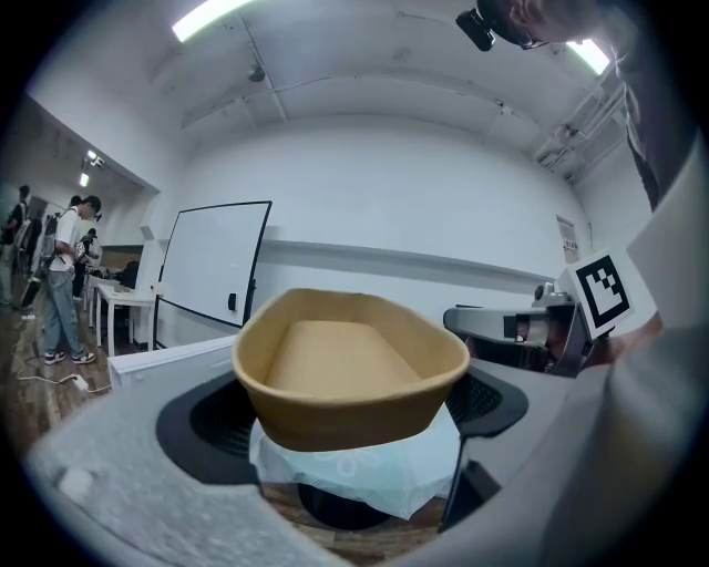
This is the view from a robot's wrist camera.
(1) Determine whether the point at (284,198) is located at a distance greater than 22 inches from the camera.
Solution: yes
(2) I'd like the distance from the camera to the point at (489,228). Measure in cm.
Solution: 116.3 centimeters
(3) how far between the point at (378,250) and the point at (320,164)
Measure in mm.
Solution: 1003 millimeters
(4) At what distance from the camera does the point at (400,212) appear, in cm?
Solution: 122.6 centimeters
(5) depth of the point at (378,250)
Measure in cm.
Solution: 123.9 centimeters
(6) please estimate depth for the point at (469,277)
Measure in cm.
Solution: 125.8 centimeters
